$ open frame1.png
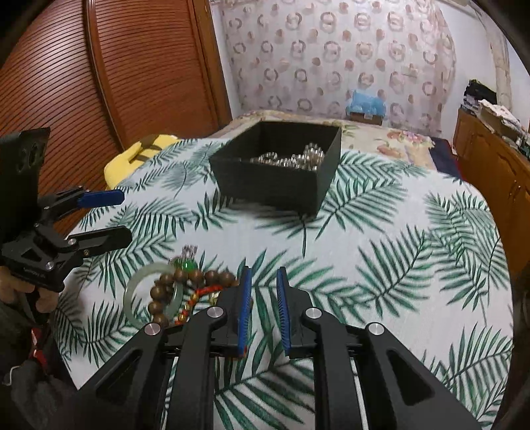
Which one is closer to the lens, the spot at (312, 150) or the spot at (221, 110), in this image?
The spot at (312, 150).

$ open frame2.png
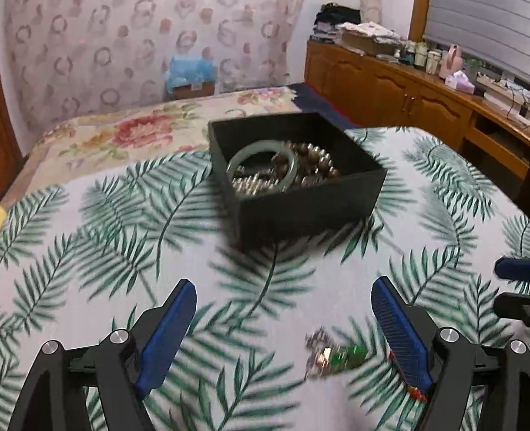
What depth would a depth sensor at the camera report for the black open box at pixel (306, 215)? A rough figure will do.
0.21 m.

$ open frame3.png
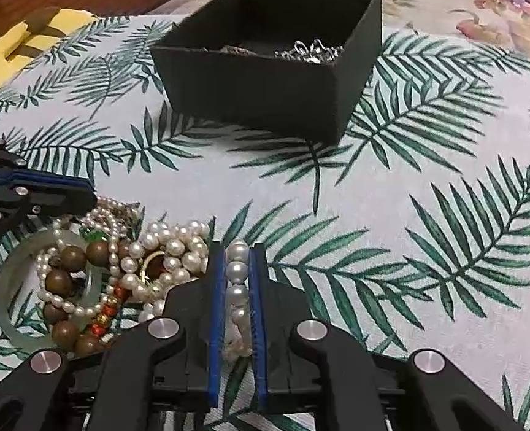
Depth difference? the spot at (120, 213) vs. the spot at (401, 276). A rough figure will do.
0.04 m.

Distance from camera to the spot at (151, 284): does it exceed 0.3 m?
No.

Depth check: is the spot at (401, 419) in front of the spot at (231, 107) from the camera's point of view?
Yes.

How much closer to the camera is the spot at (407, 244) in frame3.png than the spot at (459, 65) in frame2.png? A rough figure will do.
0.88 m.

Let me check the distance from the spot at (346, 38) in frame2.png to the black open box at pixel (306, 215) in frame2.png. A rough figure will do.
1.89 m.

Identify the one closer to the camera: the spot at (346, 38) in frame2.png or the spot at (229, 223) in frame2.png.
The spot at (229, 223) in frame2.png.

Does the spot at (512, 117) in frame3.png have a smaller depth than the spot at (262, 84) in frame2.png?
Yes.

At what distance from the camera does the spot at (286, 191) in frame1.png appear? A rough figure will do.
0.20 m.

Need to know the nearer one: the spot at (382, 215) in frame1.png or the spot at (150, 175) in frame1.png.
The spot at (382, 215) in frame1.png.

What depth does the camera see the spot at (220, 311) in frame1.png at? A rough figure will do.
0.08 m.

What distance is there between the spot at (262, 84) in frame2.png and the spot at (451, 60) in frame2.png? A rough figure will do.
1.45 m.

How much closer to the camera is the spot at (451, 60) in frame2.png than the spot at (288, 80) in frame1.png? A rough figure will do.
0.63 m.

